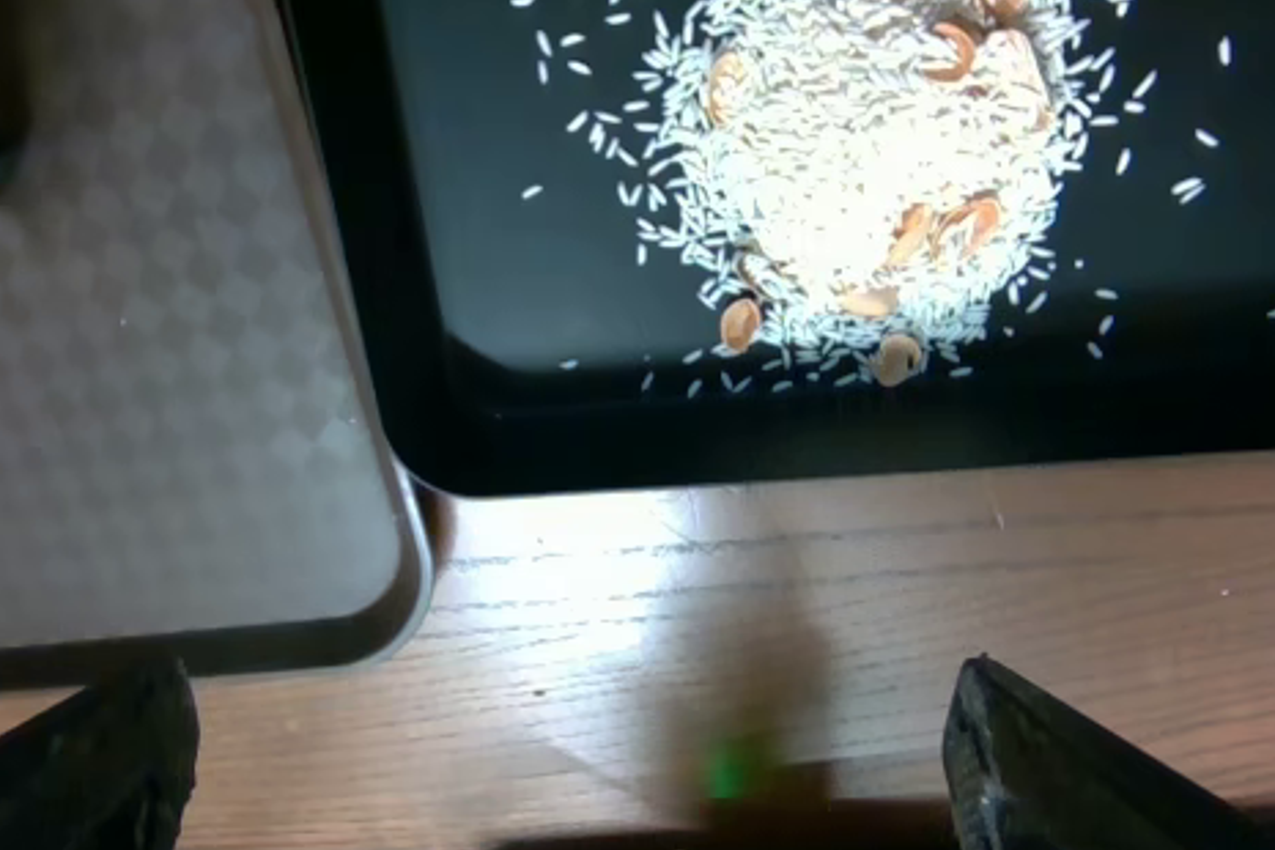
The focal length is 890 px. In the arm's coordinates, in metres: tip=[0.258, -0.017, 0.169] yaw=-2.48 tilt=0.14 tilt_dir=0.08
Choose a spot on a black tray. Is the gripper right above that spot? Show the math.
Black tray: at (503, 289)
Where the gripper would land: (632, 317)
Gap right in the picture ≈ -0.039 m
Gap up in the picture ≈ 0.007 m
Picture right, in the arm's axes = (cos(yaw), sin(yaw)) = (cos(-2.48), sin(-2.48)) = (-0.789, -0.614)
Picture up, in the arm's axes = (-sin(yaw), cos(yaw)) = (0.614, -0.789)
Move = gap right × picture right + gap up × picture up = -0.039 × (-0.789, -0.614) + 0.007 × (0.614, -0.789) = (0.035, 0.018) m
New position = tip + move = (0.258, -0.017) + (0.035, 0.018) = (0.293, 0.001) m
Distance to move = √(0.035² + 0.018²) = 0.039 m
Lined up (within 0.02 m)? 0.039 ≥ 0.02, so no
